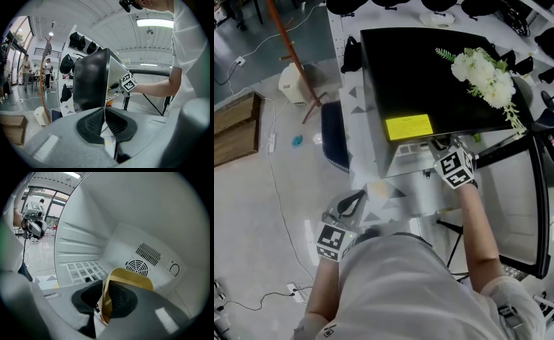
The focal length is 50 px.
Give me the range from the camera to the round fan grille at pixel (x=137, y=266). No need to be exact. 16 cm
Need to know if point (x=128, y=252) is further from the camera than point (x=106, y=261). no
please estimate depth for point (x=75, y=263)
No need to be exact. 17 cm
Looking at this photo, what's the depth of point (x=85, y=211)? No need to be exact. 10 cm
Out of point (x=136, y=256) and point (x=62, y=229), which one is the farther away? point (x=136, y=256)
How far away does point (x=136, y=231) sit from the point where this was shot? No need to be exact. 16 cm
